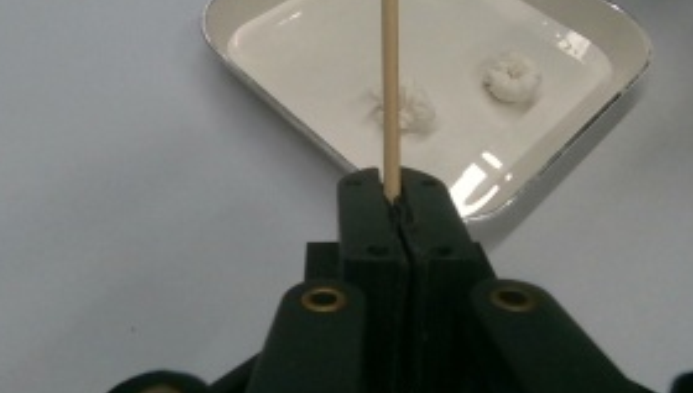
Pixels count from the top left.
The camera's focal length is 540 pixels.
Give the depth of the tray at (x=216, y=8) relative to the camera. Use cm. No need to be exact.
22

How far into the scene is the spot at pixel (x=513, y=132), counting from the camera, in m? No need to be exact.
0.22

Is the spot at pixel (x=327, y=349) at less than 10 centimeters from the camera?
Yes.

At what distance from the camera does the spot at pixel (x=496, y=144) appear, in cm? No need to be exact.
21

